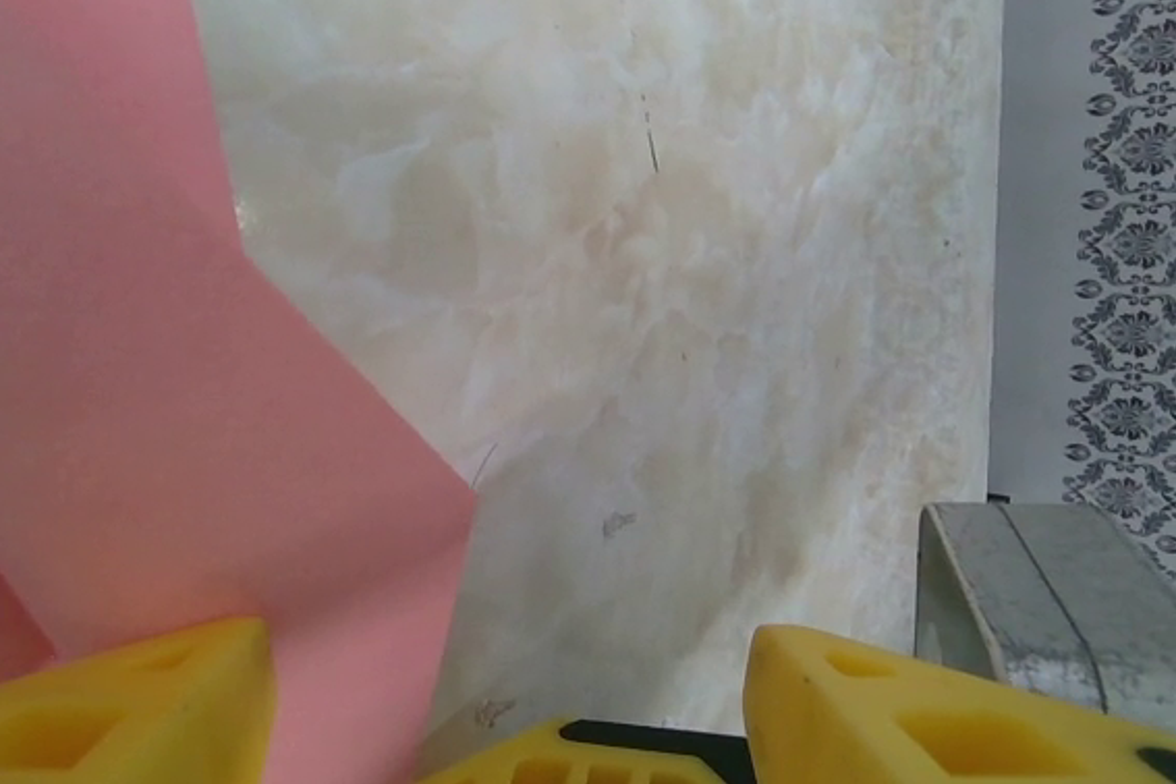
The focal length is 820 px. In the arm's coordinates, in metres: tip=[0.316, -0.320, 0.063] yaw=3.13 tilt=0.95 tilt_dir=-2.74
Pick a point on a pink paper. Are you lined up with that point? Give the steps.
Pink paper: pixel (9, 372)
Going straight down, the gripper lands at: (364, 605)
Offset right in the image ≈ -0.035 m
Offset up in the image ≈ 0.035 m
Image right, in the arm's axes = (cos(yaw), sin(yaw)) = (cos(3.13), sin(3.13)) = (-1.000, 0.012)
Image up, in the arm's axes = (-sin(yaw), cos(yaw)) = (-0.012, -1.000)
Move = offset right × image right + offset up × image up = -0.035 × (-1.000, 0.012) + 0.035 × (-0.012, -1.000) = (0.035, -0.035) m
Goal = tip + move = (0.316, -0.320) + (0.035, -0.035) = (0.351, -0.355) m
Distance to move = √(0.035² + (-0.035)²) = 0.049 m
Lined up (within 0.02 m)? 0.049 ≥ 0.02, so no
